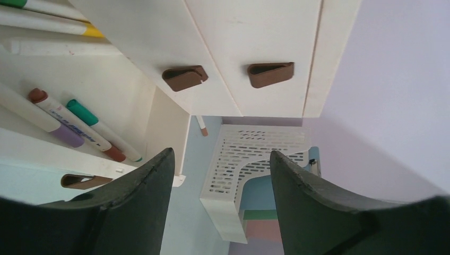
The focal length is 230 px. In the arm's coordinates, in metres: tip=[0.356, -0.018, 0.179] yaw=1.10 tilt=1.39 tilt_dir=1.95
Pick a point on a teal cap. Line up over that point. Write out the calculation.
Teal cap: pixel (74, 105)
Where the gripper would land: (37, 148)
Gap right in the picture ≈ 0.025 m
Gap up in the picture ≈ 0.036 m
Picture right, in the arm's axes = (cos(yaw), sin(yaw)) = (cos(1.10), sin(1.10)) = (0.454, 0.891)
Picture up, in the arm's axes = (-sin(yaw), cos(yaw)) = (-0.891, 0.454)
Move = gap right × picture right + gap up × picture up = 0.025 × (0.454, 0.891) + 0.036 × (-0.891, 0.454) = (-0.021, 0.039) m
Target = tip + move = (0.356, -0.018) + (-0.021, 0.039) = (0.335, 0.021) m
Length of the move = √((-0.021)² + 0.039²) = 0.044 m
Lined up to begin with (within 0.02 m)? 0.044 ≥ 0.02, so no
